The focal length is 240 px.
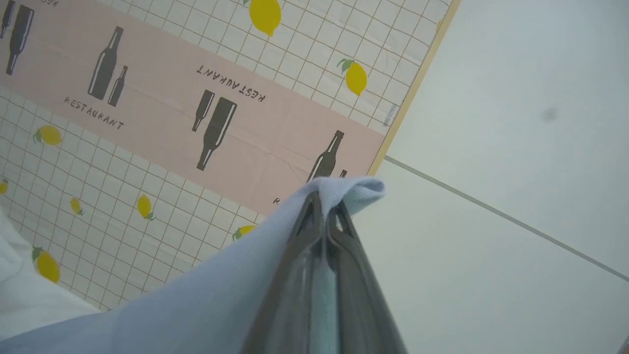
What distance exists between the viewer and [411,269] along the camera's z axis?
2.549 feet

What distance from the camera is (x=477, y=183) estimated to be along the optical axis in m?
0.74

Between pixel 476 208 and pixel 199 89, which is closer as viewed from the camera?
pixel 199 89

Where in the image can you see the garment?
(206, 295)

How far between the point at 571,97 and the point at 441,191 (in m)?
0.49

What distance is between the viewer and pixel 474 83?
701 millimetres

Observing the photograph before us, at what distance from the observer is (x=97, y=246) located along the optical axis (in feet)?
2.02

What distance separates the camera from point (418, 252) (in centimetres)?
77.2

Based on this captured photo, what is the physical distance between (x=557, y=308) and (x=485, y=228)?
1.327 feet

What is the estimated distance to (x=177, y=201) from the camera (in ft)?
1.98

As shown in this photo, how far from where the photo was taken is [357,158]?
596mm

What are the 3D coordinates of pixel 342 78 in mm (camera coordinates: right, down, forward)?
(67, -235, 583)

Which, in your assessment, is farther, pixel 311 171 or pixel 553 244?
pixel 553 244

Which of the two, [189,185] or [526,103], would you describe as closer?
[189,185]

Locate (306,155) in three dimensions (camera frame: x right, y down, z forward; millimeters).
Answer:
(-21, -50, 596)

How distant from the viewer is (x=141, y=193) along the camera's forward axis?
0.60 m

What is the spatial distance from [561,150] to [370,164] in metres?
0.65

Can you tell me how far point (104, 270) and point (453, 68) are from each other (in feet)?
3.67
